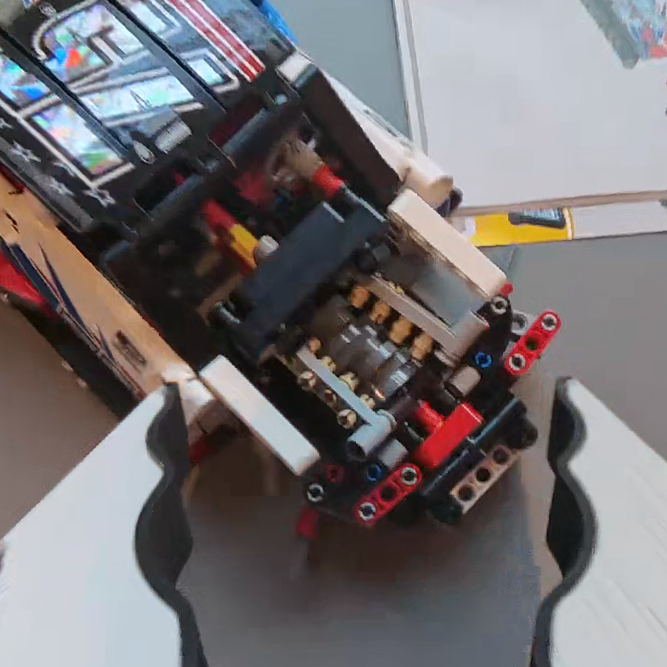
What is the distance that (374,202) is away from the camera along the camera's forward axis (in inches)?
8.00

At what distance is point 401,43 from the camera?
0.890 ft

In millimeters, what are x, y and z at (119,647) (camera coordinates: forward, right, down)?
(72, -24, 36)

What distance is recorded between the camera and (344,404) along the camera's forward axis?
0.190 m

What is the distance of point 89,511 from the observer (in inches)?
3.75

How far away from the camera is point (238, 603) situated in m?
0.206

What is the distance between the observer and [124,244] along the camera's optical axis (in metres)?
0.174

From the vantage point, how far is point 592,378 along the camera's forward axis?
0.747 feet

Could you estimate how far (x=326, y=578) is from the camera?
0.683ft

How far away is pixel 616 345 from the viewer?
0.759 feet
